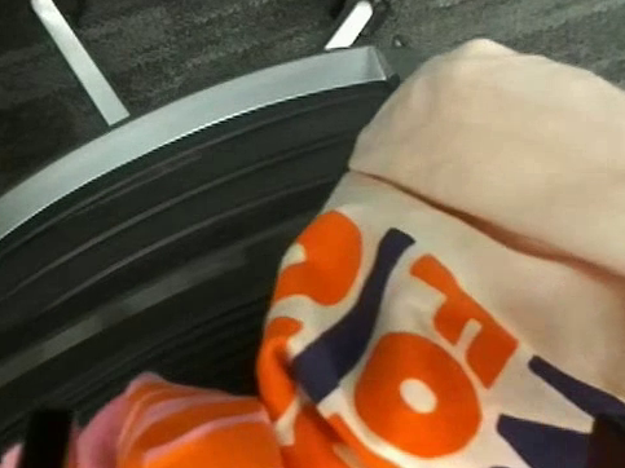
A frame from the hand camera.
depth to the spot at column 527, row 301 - 23.7cm
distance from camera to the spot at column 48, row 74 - 124.2cm
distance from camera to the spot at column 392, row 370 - 23.7cm
